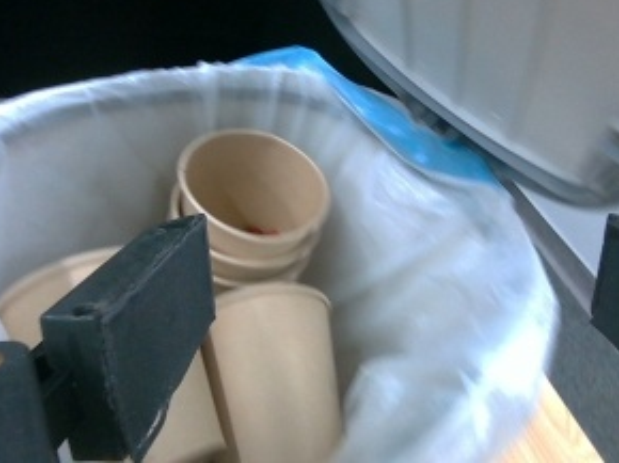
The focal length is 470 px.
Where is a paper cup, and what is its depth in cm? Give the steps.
Pixel: (265, 350)
Edge pixels: (213, 381), (334, 367)
Span in pixels = √((334 - 213)² + (381 - 367)²) = 122 px
Actual span ≈ 5.3 cm
Distance = focal length × actual span / span in pixels = 470 × 5.3 / 122 = 20.4 cm
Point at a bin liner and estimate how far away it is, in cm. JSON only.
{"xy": [43, 180], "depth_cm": 18.8}
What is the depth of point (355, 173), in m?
0.271
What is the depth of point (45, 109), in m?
0.176
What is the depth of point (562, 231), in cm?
158.4
